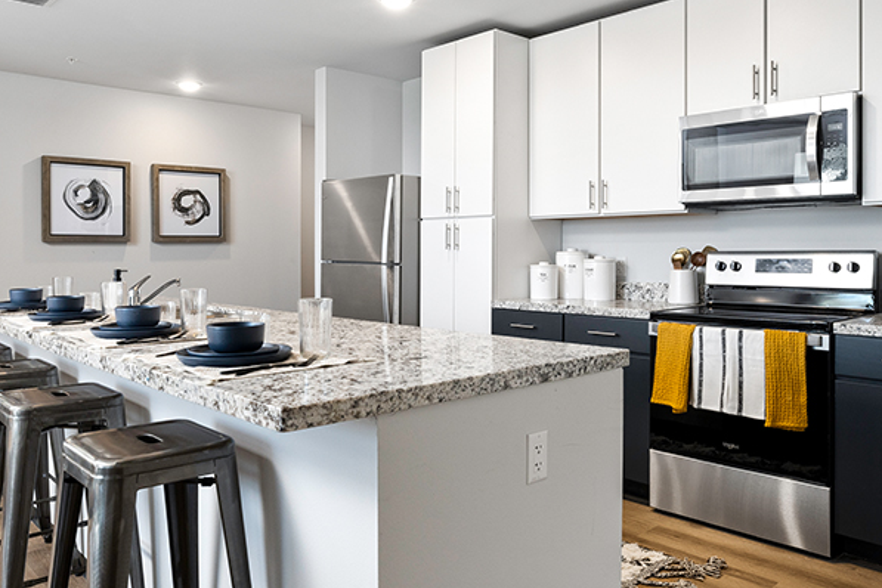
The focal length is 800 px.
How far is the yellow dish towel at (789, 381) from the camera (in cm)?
285.2
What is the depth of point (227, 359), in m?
1.619
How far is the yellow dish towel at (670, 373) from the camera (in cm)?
317.2
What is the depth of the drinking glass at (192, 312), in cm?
227.7
